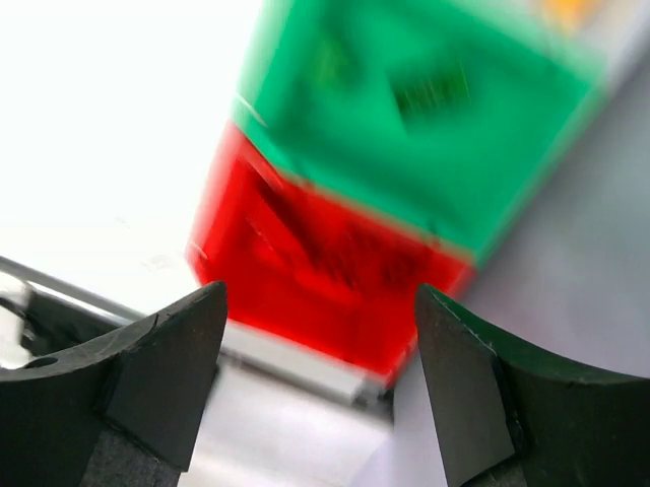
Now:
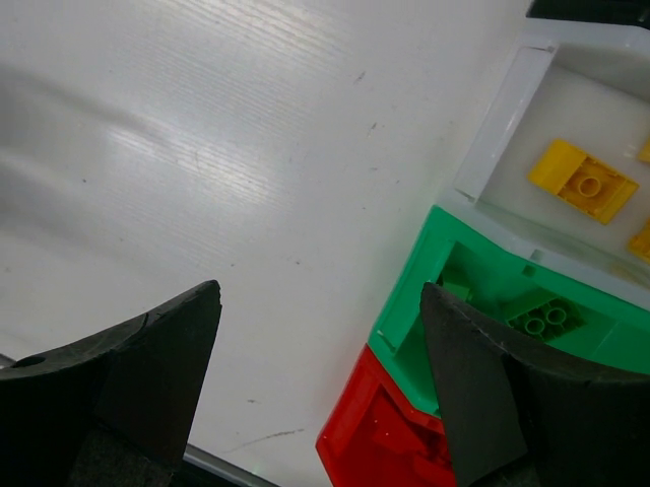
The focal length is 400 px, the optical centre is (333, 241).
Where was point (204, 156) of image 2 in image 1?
out of view
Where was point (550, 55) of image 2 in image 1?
out of view
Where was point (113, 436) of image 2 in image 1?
on the gripper
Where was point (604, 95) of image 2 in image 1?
out of view
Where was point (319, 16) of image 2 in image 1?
out of view
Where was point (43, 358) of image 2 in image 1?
on the gripper
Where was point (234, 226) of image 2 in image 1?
out of view
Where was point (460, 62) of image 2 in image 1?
out of view
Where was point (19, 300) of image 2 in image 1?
out of view
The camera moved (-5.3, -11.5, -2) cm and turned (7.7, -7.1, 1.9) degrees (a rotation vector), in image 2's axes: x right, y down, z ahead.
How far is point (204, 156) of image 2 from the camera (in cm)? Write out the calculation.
Match in image 1: out of view, so can't triangulate
Depth by eye ≈ 31.7 cm
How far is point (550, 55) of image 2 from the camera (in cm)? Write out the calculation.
Match in image 1: out of view, so can't triangulate
Depth by eye ≈ 21.7 cm
